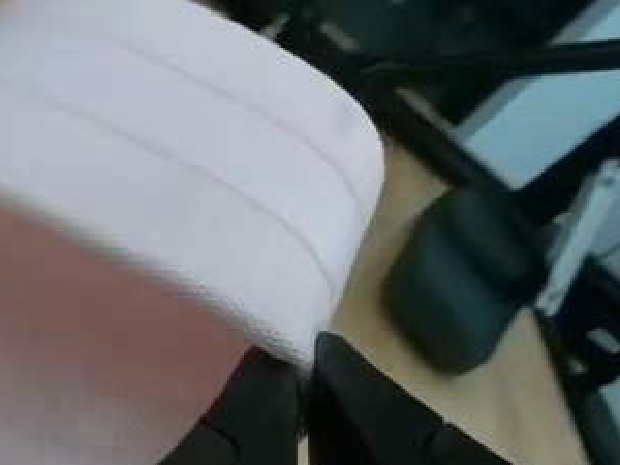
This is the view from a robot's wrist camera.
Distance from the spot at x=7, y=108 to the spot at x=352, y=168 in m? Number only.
0.068
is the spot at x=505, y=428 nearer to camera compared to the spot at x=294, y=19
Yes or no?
yes
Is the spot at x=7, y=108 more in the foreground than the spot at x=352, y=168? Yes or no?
yes
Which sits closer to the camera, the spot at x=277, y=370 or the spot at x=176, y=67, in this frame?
spot at x=277, y=370
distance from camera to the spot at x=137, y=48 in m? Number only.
0.128
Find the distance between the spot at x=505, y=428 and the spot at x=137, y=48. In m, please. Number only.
0.357
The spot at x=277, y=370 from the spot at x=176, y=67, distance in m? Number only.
0.069
